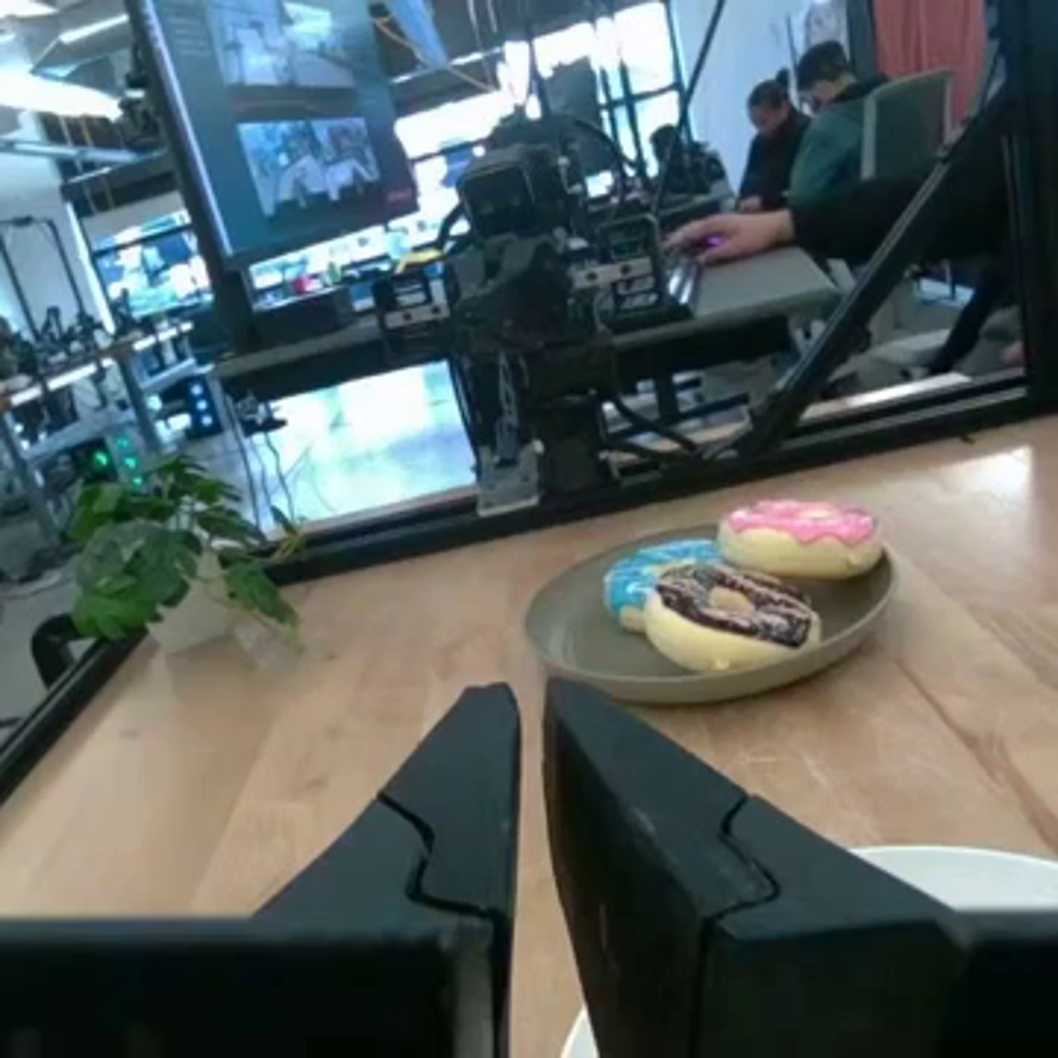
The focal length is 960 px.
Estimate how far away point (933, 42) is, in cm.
340.4
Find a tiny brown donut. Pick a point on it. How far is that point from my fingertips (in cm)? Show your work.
Where the fingertips would meet: pixel (519, 705), depth ~ 11.0 cm
Tiny brown donut: pixel (727, 618), depth ~ 44.0 cm
Ahead = object depth - fingertip depth = 44.0 - 11.0 = 33.0 cm
Right of the fingertips ~ 12.7 cm
Down from the fingertips ~ 1.8 cm
Straight-line distance = sqrt(ahead**2 + right**2 + down**2) = sqrt(33.0**2 + 12.7**2 + 1.8**2) = 35.4 cm
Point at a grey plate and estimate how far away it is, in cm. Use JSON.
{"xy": [595, 636], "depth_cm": 52.4}
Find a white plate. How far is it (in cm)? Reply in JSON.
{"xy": [983, 880], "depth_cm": 28.7}
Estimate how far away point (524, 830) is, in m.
0.388
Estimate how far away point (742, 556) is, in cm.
48.6
